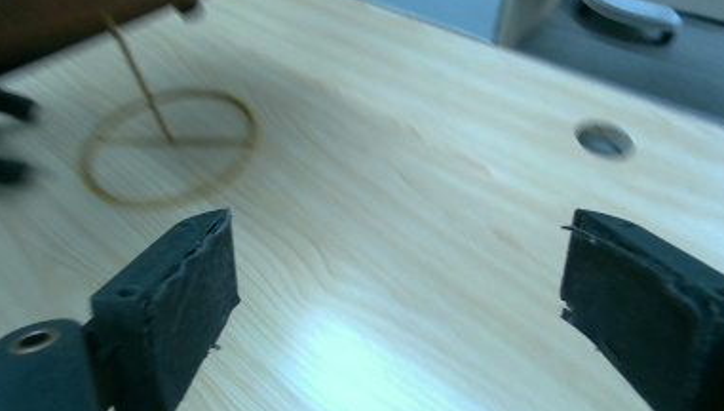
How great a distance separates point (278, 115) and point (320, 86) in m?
0.071

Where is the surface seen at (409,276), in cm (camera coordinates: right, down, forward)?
(3.8, 5.7, 33.4)

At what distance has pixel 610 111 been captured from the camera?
466 mm

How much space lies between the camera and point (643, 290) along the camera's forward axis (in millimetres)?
73

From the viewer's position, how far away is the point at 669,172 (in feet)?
1.322

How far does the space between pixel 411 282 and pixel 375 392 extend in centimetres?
8.9

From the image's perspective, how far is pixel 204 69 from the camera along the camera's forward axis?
1.770ft

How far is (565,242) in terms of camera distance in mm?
351

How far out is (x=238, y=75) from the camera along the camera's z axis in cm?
52.9

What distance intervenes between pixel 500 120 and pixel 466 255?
0.190 meters

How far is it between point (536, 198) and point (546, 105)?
15.2 cm

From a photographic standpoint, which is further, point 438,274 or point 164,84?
point 164,84

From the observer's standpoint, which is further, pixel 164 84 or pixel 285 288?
pixel 164 84

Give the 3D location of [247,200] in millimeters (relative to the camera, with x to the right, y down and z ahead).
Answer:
(-107, -5, 390)

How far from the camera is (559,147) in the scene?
429 millimetres

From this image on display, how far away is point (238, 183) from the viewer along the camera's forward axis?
1.328 feet

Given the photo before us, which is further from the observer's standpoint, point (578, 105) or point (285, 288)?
point (578, 105)

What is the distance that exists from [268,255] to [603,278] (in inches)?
11.69

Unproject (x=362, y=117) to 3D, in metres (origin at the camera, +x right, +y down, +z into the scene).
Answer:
(0.000, -0.100, 0.469)

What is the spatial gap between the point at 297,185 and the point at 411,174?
0.368 ft

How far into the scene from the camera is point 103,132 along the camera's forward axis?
0.461m
